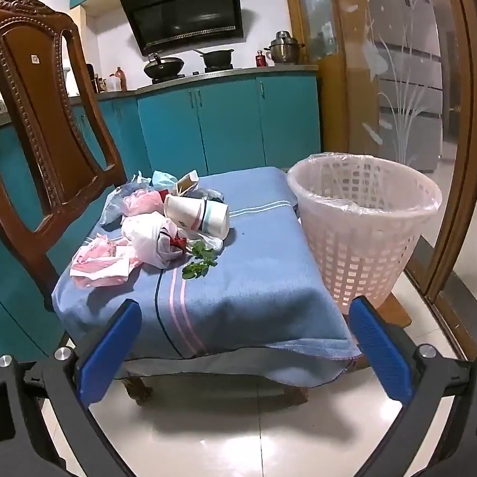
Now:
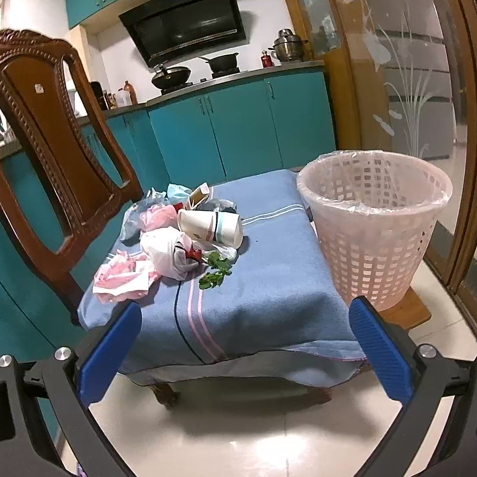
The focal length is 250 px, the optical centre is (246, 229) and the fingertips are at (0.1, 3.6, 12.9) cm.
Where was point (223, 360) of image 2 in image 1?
[203, 355]
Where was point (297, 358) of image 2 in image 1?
[281, 355]
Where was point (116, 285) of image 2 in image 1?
[94, 269]
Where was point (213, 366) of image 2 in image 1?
[191, 361]
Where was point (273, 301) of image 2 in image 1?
[261, 294]
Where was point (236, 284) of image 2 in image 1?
[222, 276]
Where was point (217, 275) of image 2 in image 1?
[201, 265]
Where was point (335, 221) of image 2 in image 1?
[326, 218]
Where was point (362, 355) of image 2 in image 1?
[351, 354]
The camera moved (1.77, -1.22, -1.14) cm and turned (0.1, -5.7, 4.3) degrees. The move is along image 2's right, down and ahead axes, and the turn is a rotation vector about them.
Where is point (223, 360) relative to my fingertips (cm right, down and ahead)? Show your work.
Same point in image 1: (203, 355)
Lens distortion: too large to triangulate
Depth by eye ≈ 31.7 cm
Right of the camera ≈ -3.3 cm
Down from the camera ≈ 18.6 cm
From the fingertips = (right, down, depth) − fingertips = (-3.3, 18.6, 31.7) − (0.1, 3.6, 12.9) = (-3.4, 15.0, 18.8) cm
Between the fingers? no
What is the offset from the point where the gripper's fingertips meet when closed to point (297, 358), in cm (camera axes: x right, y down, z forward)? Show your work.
Same point in image 1: (281, 355)
Lens distortion: too large to triangulate
Depth by eye ≈ 29.9 cm
Right of the camera ≈ 6.9 cm
Down from the camera ≈ 17.4 cm
From the fingertips = (right, down, depth) − fingertips = (6.9, 17.4, 29.9) − (0.1, 3.6, 12.9) = (6.8, 13.8, 17.0) cm
Between the fingers? no
